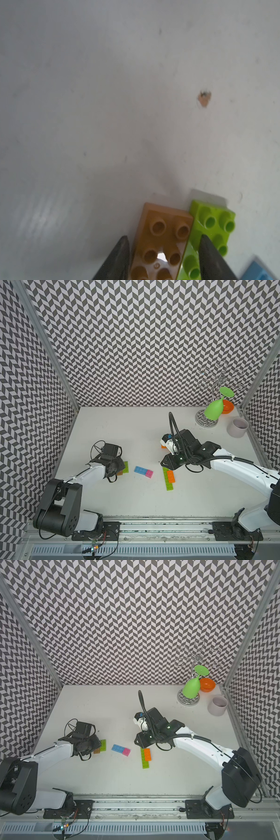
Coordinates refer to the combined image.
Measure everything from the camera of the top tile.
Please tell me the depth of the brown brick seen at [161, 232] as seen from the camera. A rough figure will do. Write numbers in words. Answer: Nine centimetres
